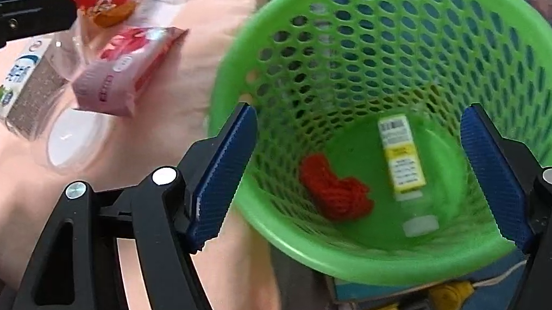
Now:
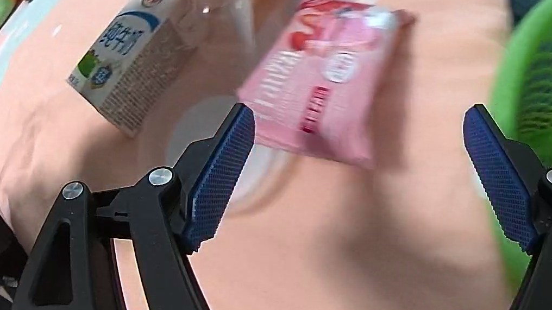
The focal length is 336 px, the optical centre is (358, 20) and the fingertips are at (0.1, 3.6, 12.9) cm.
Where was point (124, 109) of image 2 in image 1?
[22, 119]
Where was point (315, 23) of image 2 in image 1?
[118, 43]
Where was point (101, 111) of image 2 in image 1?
[8, 122]
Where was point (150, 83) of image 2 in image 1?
[36, 101]
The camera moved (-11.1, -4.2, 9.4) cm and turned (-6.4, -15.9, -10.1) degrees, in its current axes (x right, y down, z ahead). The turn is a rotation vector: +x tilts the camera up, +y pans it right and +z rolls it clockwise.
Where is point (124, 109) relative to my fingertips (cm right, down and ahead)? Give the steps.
In image 1: (22, 119)
Lens distortion: noticeable, but triangulation still works here
Corrected for the turn = (22, 119) rotated by (6.4, 15.9, 10.1) degrees = (168, 24)
Shift in y = 24 - 109 = -85 px
Pixels from centre = 24 - 20 = 4 px
Depth = (focal length · move down - pixels from centre · move ahead) / shift = (336 · (-4.2) - 4 · 9.4) / (-85) = (-1411.2 - 37.6) / (-85) = -1448.8 / (-85) = 17.0 cm
Right of the camera ≈ -14.9 cm
Down from the camera ≈ 5.7 cm
From the fingertips = (right, down, depth) - fingertips = (-14.9, 5.7, 17.0) - (0.1, 3.6, 12.9) = (-15.0, 2.1, 4.1) cm
Between the fingers? no
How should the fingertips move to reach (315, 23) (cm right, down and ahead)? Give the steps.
In image 1: (118, 43)
Lens distortion: too large to triangulate
Depth ≈ 18.9 cm
Right of the camera = (x - centre x) · depth / focal length = (315 - 358) · 18.9 / 336 = -2.4 cm
Down from the camera = (y - centre y) · depth / focal length = (23 - 20) · 18.9 / 336 = 0.2 cm
From the fingertips = (right, down, depth) - fingertips = (-2.4, 0.2, 18.9) - (0.1, 3.6, 12.9) = (-2.5, -3.4, 6.0) cm
Between the fingers? no
